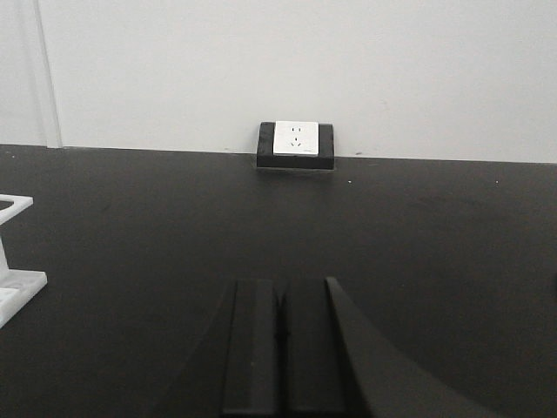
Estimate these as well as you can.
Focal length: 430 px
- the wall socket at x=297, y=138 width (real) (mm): 80
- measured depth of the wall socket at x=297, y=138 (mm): 789
